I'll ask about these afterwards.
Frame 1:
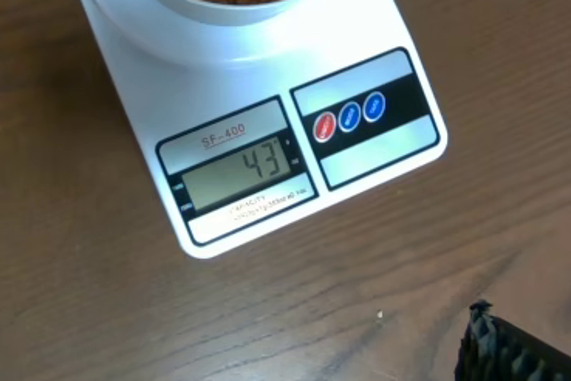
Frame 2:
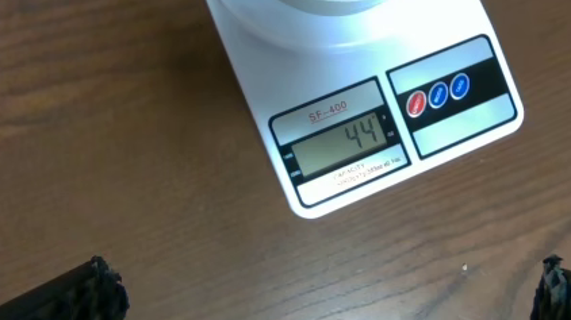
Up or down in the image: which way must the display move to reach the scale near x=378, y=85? up
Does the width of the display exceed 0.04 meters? no
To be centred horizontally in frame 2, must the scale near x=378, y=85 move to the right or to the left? left
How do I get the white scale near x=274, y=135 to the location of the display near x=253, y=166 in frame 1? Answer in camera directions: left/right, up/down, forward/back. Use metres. 0.011 meters to the left / 0.016 meters down / 0.002 meters back
